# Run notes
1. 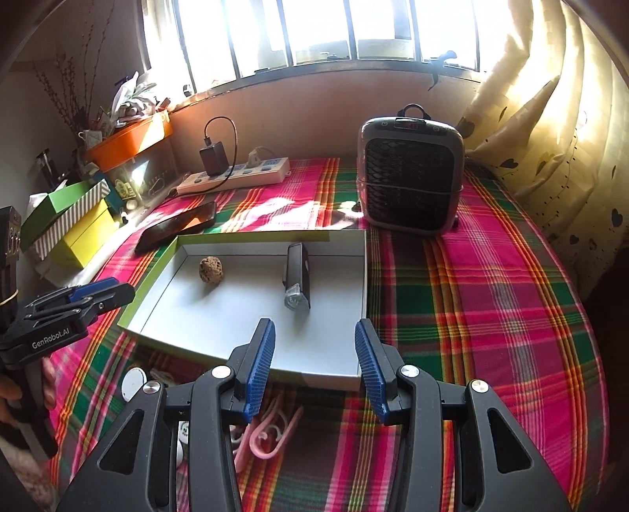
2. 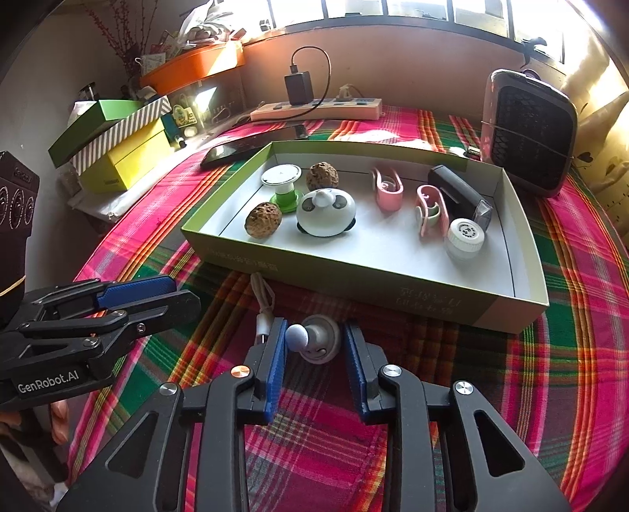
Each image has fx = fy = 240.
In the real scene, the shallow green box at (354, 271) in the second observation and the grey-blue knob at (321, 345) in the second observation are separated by 39 mm, point to point.
